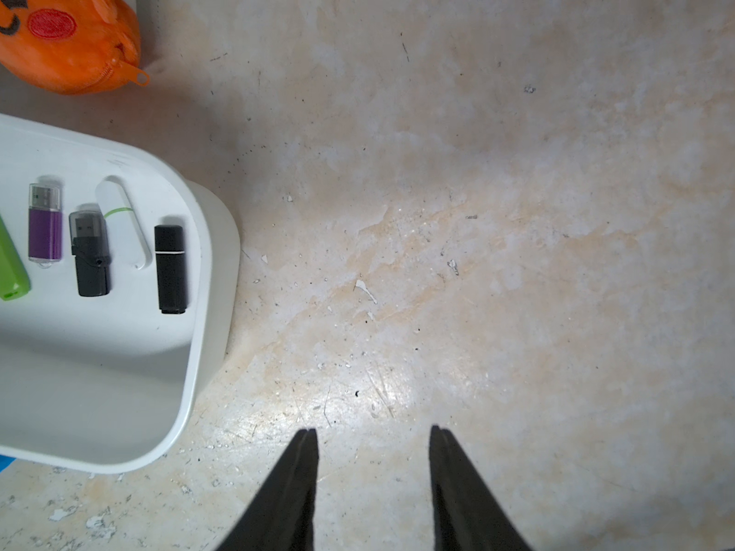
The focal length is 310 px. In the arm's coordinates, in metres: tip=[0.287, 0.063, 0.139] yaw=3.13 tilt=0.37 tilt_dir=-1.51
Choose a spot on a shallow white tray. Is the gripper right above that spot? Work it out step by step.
Shallow white tray: at (56, 377)
Going straight down, the gripper lands at: (365, 329)
Error right in the image ≈ -0.215 m
Error up in the image ≈ -0.029 m
Image right, in the arm's axes = (cos(yaw), sin(yaw)) = (cos(3.13), sin(3.13)) = (-1.000, 0.012)
Image up, in the arm's axes = (-sin(yaw), cos(yaw)) = (-0.012, -1.000)
Move = error right * image right + error up * image up = -0.215 * (-1.000, 0.012) + (-0.029) * (-0.012, -1.000) = (0.215, 0.026) m
Goal = tip + move = (0.287, 0.063) + (0.215, 0.026) = (0.502, 0.089) m
Length of the move = sqrt(0.215^2 + 0.026^2) = 0.217 m
Lined up (within 0.02 m)? 0.217 >= 0.02, so no
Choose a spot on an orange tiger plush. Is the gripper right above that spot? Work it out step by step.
Orange tiger plush: at (68, 44)
Going straight down, the gripper lands at: (365, 329)
Error right in the image ≈ -0.159 m
Error up in the image ≈ 0.155 m
Image right, in the arm's axes = (cos(yaw), sin(yaw)) = (cos(3.13), sin(3.13)) = (-1.000, 0.012)
Image up, in the arm's axes = (-sin(yaw), cos(yaw)) = (-0.012, -1.000)
Move = error right * image right + error up * image up = -0.159 * (-1.000, 0.012) + 0.155 * (-0.012, -1.000) = (0.157, -0.157) m
Goal = tip + move = (0.287, 0.063) + (0.157, -0.157) = (0.444, -0.094) m
Length of the move = sqrt(0.157^2 + (-0.157)^2) = 0.222 m
Lined up (within 0.02 m)? 0.222 >= 0.02, so no
